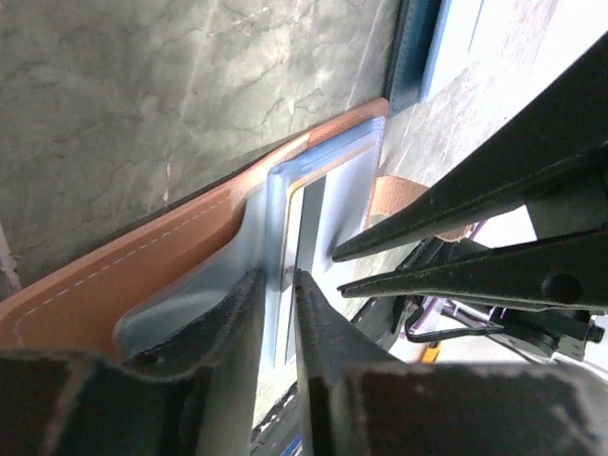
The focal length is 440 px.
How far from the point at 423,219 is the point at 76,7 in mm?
107

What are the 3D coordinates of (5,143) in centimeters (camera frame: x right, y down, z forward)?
(-4.7, -1.3, 6.7)

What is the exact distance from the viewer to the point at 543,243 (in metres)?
0.113

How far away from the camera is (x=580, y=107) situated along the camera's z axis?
10.1 centimetres

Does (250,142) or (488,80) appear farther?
(488,80)

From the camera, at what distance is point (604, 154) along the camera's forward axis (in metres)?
0.105

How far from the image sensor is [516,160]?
0.116m

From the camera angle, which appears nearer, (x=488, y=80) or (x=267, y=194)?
(x=267, y=194)

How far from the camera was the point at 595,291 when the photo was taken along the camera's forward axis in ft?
0.335

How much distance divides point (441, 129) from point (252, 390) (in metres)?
0.224

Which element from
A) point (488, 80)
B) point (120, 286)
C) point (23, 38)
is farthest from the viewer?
point (488, 80)

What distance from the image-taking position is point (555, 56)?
1.849ft

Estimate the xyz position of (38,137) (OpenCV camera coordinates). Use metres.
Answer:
(-0.044, -0.015, 0.071)

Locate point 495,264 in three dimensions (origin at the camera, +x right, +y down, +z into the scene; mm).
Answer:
(54, 10, 122)

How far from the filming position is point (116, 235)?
0.093 m

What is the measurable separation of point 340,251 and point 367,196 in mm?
37

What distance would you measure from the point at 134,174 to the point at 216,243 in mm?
36

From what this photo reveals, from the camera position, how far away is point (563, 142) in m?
0.106

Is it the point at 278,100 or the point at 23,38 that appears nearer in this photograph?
the point at 23,38

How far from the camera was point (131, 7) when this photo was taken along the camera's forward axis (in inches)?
2.97

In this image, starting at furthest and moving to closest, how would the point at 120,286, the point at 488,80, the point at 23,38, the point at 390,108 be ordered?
1. the point at 488,80
2. the point at 390,108
3. the point at 120,286
4. the point at 23,38

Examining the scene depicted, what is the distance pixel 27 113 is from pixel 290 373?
7.45 inches
